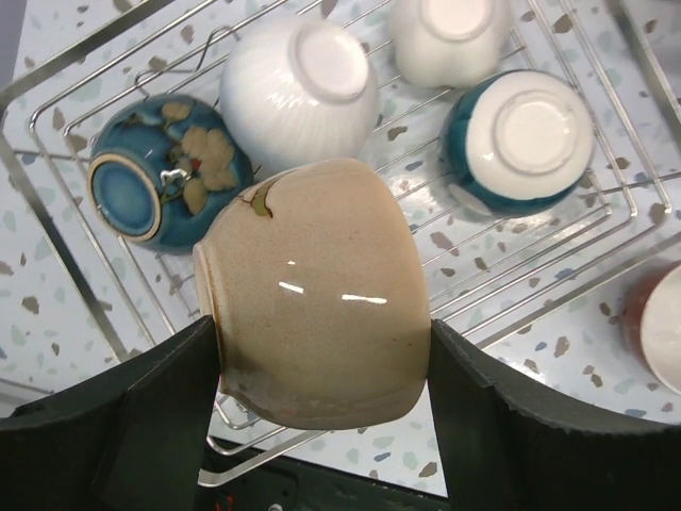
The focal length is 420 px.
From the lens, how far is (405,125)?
0.374 meters

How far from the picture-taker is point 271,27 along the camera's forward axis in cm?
26.4

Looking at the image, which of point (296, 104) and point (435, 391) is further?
point (296, 104)

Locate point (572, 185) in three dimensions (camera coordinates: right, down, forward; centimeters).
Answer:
(16.4, -5.3, 30.0)

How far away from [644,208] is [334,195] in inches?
14.00

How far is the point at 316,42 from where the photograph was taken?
26.0cm

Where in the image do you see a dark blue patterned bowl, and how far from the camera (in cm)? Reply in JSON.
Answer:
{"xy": [165, 176], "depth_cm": 26.3}

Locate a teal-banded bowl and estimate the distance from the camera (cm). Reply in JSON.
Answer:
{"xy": [521, 139], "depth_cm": 28.5}

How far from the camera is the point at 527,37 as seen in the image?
36.6 centimetres

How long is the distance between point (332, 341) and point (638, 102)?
0.390m

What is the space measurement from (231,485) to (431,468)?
191 millimetres

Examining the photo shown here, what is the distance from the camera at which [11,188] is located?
392 millimetres

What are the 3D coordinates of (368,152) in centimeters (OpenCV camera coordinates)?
(1.9, -9.6, 37.7)

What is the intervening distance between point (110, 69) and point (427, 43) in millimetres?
289

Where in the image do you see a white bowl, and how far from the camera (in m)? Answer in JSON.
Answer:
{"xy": [303, 89], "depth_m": 0.256}

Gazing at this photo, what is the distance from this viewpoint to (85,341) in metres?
0.397

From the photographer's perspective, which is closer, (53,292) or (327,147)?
(327,147)

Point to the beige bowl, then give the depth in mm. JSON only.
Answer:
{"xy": [320, 267], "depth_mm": 132}

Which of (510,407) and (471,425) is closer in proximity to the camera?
(510,407)

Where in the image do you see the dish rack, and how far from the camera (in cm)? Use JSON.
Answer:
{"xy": [553, 261], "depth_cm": 37.6}

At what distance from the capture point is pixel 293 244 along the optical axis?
0.134 m

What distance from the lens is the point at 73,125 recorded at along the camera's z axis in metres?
0.384
